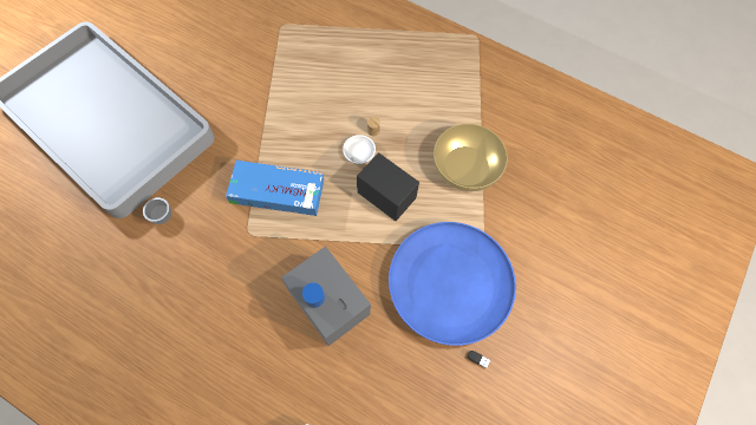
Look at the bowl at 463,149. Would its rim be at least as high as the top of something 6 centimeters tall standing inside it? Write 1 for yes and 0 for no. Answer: 0
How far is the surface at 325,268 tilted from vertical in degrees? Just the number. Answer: 90
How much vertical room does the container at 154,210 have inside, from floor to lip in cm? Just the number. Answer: 2
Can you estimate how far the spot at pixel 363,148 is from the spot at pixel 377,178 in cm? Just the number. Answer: 11
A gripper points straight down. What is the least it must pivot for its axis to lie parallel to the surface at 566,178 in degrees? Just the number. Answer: 90
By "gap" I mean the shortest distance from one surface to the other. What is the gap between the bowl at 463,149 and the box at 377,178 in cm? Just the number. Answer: 4
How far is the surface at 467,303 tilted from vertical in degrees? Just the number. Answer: 90
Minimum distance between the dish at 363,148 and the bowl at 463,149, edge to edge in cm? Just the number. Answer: 9
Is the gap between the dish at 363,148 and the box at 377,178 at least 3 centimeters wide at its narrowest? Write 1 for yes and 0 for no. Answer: 0
